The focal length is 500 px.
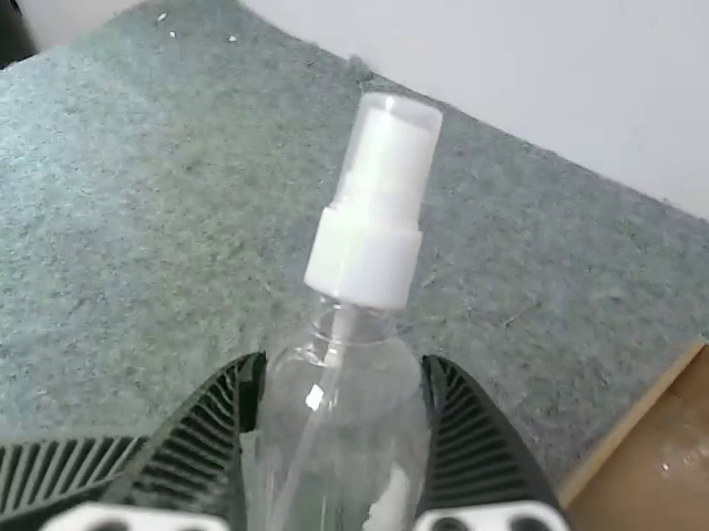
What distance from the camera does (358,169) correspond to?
0.115 meters

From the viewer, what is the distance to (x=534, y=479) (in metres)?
0.085

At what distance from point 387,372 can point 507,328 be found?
0.277 metres

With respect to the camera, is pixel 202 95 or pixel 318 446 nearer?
pixel 318 446

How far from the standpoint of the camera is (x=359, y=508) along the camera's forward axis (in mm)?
123

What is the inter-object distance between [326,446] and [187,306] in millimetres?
263

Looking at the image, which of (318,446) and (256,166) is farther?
(256,166)

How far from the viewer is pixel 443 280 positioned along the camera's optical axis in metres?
0.404

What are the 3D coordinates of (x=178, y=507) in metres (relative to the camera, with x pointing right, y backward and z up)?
(-0.029, -0.079, -0.038)

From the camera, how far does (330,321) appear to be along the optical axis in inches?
4.76

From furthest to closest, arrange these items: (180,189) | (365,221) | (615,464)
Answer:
(180,189), (615,464), (365,221)

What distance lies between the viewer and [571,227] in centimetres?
44.4

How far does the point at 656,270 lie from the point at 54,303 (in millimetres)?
466

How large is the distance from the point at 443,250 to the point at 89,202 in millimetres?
295

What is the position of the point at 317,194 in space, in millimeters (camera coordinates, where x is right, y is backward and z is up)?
(-40, -422, 61)

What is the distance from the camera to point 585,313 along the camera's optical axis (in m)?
0.390

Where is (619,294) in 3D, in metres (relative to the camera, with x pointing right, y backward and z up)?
(0.205, -0.402, -0.023)

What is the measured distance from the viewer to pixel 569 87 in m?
0.459

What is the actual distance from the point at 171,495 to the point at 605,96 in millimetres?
475

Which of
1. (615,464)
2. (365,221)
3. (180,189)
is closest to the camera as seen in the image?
(365,221)

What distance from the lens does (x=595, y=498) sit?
0.306m

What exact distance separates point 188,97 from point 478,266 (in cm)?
32.3

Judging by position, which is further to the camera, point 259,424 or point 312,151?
point 312,151
